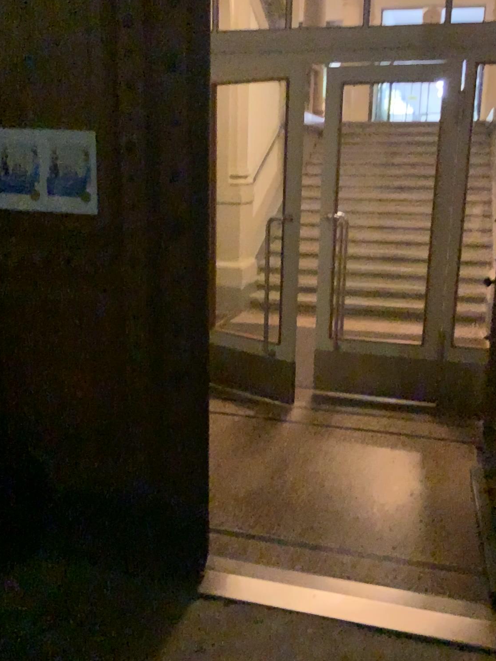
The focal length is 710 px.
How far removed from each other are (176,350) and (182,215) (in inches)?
20.1

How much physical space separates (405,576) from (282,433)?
158 cm

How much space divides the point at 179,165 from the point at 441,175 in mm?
2529

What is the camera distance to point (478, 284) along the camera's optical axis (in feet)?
15.2

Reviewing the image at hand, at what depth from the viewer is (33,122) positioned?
2621 millimetres

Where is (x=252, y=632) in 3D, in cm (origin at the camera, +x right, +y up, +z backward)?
(2, -104, -246)

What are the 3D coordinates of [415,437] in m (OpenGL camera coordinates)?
(1.02, -0.65, -4.32)

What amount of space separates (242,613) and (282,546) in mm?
511

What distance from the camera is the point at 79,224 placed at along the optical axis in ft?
8.69

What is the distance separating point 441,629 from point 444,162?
9.65 ft

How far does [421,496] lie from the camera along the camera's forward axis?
3.52 meters

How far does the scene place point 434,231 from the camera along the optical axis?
4.57 metres

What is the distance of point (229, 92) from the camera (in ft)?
15.5

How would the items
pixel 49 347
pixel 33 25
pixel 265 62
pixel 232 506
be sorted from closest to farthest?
pixel 33 25, pixel 49 347, pixel 232 506, pixel 265 62

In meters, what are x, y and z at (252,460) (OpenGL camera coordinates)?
(0.02, -0.72, -3.92)

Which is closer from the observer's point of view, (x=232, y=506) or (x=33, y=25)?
(x=33, y=25)

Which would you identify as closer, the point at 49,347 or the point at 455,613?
the point at 455,613

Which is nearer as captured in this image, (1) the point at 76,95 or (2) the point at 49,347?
(1) the point at 76,95

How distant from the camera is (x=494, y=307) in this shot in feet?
10.1

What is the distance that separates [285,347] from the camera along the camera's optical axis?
15.9ft

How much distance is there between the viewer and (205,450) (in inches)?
118

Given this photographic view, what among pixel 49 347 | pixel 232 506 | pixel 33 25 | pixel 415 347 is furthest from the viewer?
pixel 415 347

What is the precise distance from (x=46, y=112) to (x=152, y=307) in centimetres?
82
